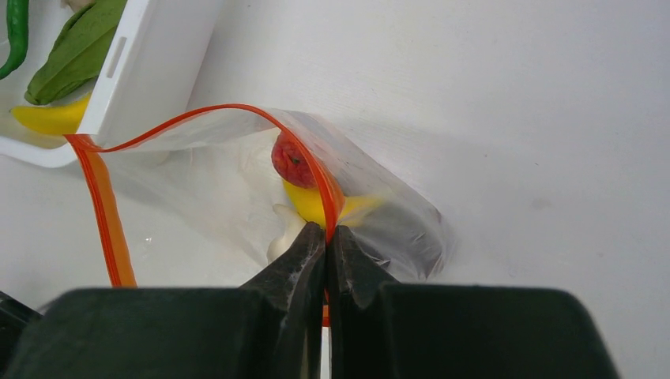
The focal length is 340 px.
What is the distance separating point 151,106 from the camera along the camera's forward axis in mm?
353

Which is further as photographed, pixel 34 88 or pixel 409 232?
pixel 34 88

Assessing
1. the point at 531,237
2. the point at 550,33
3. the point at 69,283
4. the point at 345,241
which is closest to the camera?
the point at 345,241

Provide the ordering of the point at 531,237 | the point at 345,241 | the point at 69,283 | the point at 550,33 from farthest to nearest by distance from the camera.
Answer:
the point at 69,283 → the point at 550,33 → the point at 531,237 → the point at 345,241

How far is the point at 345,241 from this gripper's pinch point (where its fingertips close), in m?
0.031

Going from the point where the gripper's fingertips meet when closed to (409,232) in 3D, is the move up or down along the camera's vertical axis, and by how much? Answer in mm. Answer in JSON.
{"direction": "down", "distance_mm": 28}

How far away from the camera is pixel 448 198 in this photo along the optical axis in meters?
0.368

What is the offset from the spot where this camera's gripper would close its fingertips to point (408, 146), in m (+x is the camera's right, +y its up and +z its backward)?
(0.088, 0.065, -0.234)

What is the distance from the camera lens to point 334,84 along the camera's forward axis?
40.9 cm

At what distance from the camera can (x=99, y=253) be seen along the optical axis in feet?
1.420

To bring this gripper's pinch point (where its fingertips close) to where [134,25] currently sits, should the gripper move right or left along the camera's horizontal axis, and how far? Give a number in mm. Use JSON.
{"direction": "left", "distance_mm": 169}

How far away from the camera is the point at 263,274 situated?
9.0 centimetres

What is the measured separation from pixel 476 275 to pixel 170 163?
15.08 inches

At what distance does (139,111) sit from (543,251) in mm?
430

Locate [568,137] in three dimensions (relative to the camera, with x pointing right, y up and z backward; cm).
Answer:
(24.9, 5.3, -35.5)

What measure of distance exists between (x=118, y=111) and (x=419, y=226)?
0.309 m

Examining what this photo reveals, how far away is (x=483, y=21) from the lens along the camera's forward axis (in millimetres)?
388

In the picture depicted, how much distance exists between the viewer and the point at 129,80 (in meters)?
0.307

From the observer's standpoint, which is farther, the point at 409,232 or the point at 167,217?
the point at 167,217

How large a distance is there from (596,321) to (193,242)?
438 mm

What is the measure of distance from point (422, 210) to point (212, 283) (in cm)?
25.6

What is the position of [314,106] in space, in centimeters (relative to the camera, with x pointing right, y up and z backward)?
(-2.2, 9.8, -41.0)

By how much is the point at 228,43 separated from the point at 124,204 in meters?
0.247

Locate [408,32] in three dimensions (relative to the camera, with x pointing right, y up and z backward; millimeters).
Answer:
(91, 184, -402)

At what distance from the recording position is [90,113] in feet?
0.944

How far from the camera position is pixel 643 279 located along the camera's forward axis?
326 mm
